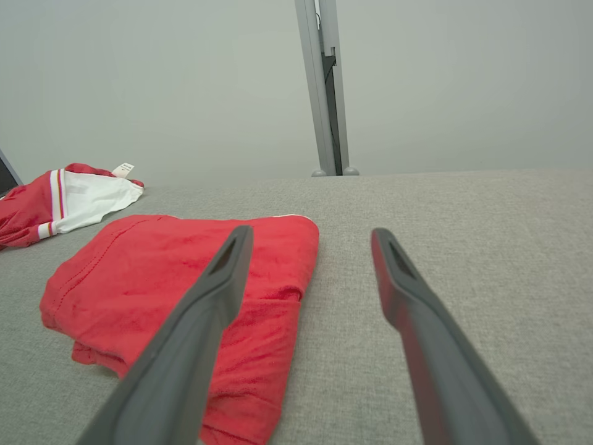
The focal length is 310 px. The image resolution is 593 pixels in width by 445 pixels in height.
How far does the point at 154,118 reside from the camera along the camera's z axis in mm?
777

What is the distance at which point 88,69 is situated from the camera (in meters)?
0.75

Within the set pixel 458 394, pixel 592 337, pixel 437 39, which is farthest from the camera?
pixel 437 39

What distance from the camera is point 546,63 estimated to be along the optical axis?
0.51 metres

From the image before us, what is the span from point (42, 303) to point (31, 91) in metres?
0.93

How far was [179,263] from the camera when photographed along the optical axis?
21.4cm

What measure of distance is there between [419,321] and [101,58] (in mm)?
910

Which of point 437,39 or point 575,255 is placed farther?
point 437,39

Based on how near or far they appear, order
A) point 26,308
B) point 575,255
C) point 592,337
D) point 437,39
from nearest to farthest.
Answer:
point 592,337, point 575,255, point 26,308, point 437,39

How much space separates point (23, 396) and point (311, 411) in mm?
201

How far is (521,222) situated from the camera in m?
0.26

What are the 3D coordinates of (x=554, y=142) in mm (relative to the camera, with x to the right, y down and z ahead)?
(525, -163, 574)

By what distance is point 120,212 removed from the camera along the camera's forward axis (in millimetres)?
439

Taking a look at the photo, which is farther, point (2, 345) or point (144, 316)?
point (2, 345)

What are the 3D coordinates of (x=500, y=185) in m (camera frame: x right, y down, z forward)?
(0.232, -0.042, 0.330)

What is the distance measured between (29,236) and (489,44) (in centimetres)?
77.5

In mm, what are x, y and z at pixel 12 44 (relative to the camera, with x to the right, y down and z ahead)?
(-711, -444, 757)

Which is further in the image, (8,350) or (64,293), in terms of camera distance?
(8,350)

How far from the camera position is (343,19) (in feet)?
1.85

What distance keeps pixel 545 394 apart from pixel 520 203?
0.669 ft

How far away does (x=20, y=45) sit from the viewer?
29.62 inches

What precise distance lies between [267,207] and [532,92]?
56.0 centimetres

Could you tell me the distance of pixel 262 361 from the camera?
0.541ft
